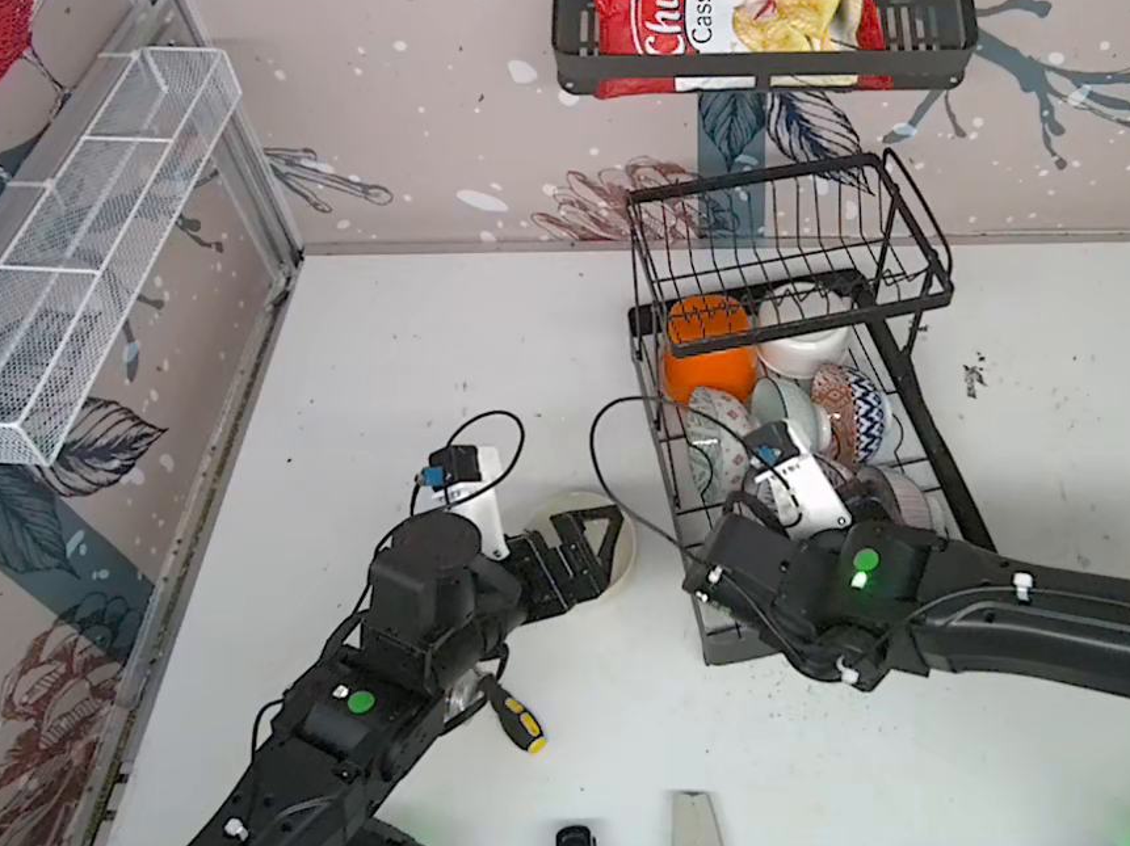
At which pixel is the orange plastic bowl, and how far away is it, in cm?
(709, 341), 81.7 cm
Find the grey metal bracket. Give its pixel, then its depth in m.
(693, 821), 0.778 m
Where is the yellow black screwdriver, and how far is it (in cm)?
(517, 722), 83.0 cm
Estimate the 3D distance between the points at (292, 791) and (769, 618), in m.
0.29
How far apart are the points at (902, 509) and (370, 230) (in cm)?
78.9
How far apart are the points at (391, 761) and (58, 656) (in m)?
0.48
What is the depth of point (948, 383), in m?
1.10
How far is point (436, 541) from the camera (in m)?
0.62
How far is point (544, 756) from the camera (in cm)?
83.7
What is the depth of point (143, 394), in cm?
98.8
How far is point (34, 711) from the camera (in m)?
0.81
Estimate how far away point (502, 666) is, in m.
0.70
